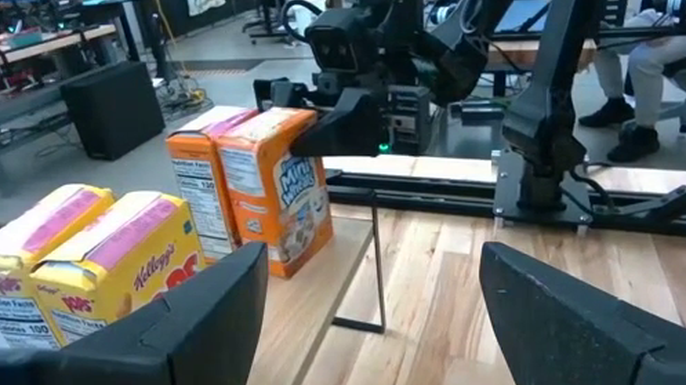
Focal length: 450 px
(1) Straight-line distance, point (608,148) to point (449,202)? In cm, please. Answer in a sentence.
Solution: Between point (608,148) and point (449,202), the distance is 210.3 cm.
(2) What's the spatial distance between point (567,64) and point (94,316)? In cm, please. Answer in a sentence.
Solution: Going straight from point (567,64) to point (94,316) covers 55.1 cm.
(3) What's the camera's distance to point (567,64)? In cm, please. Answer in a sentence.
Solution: In this image, the depth of point (567,64) is roughly 53.6 cm.
